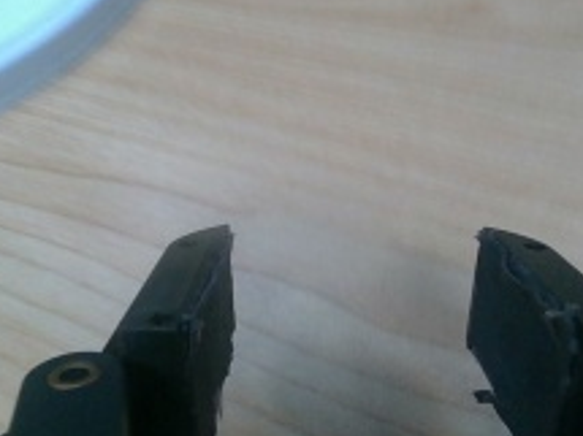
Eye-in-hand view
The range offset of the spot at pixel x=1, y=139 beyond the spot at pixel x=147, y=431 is 0.10 m.
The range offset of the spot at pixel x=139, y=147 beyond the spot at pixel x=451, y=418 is 0.05 m.
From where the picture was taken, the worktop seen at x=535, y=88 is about 0.17 m away.
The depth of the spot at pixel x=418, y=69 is 0.18 m.
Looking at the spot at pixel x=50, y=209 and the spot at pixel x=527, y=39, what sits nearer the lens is the spot at pixel x=50, y=209.
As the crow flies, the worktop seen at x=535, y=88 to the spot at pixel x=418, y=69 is 0.03 m.
